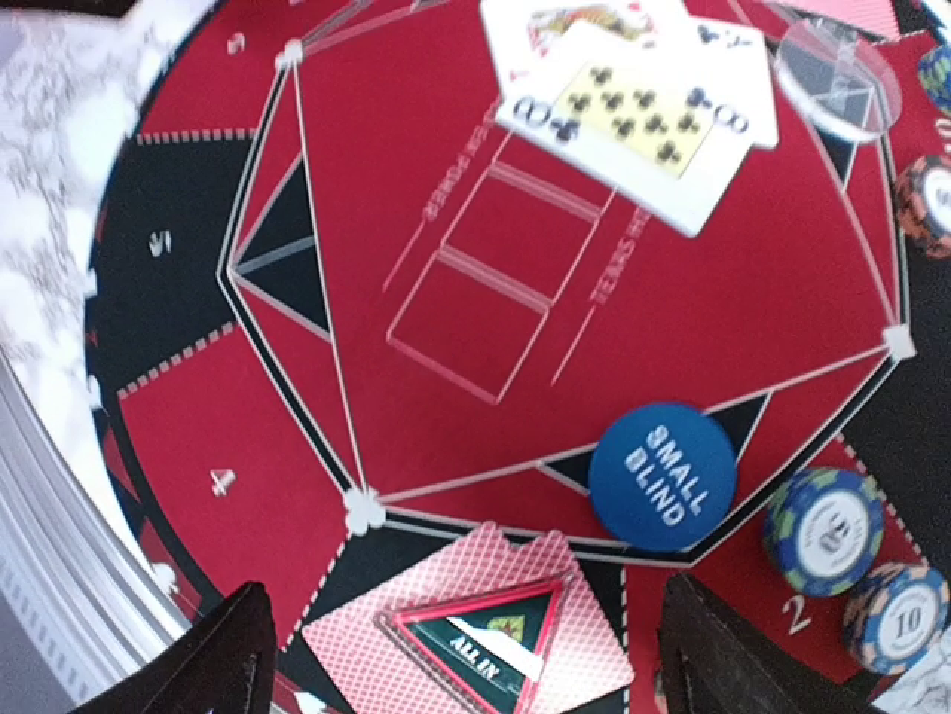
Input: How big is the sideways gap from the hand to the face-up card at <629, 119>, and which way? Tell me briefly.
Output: 6.2 cm right, more or less.
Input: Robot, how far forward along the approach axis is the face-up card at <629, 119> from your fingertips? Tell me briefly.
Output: About 13.3 cm.
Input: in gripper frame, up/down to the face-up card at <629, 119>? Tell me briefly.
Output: Roughly 9.1 cm up.
